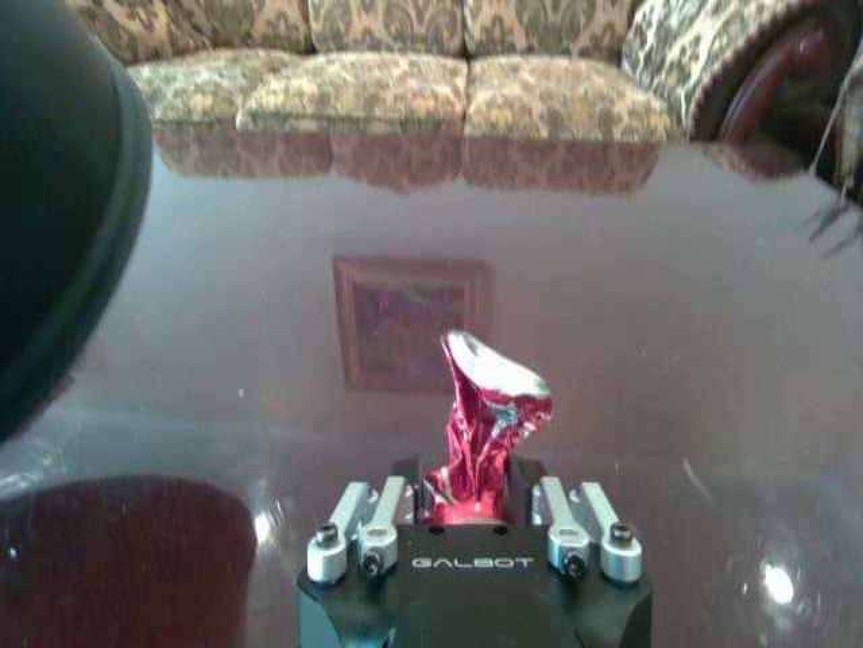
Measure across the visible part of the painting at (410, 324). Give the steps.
True span ~ 13.2 cm
Edges: (338, 323), (488, 327)
Apparent span = sqrt((488 - 338)**2 + (327 - 323)**2) = 150 px
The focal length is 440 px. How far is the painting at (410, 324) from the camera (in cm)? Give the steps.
Depth = focal length * true span / apparent span = 440 * 13.2 / 150 = 38.7 cm
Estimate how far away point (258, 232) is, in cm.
50.8
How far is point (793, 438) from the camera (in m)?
0.30
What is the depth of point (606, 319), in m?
0.39
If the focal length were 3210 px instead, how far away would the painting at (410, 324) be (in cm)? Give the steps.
Depth = focal length * true span / apparent span = 3210 * 13.2 / 150 = 282.5 cm
